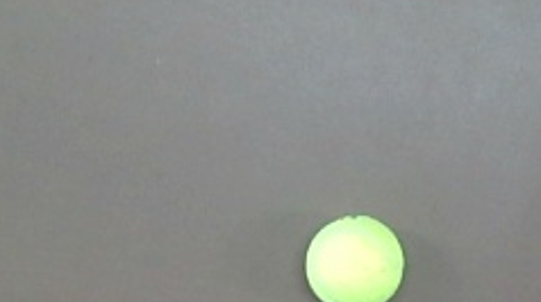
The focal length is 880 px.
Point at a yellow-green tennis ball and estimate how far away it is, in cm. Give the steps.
Location: (353, 259)
Opposite edges: (305, 264), (403, 264)
Size in pixels = 403 − 305 = 98 px
Real size ≈ 6.5 cm
Depth = focal length × real size ÷ size in pixels = 880 × 6.5 ÷ 98 = 58.4 cm
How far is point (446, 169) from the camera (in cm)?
62.0
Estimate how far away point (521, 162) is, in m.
0.618
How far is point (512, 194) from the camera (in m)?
0.622
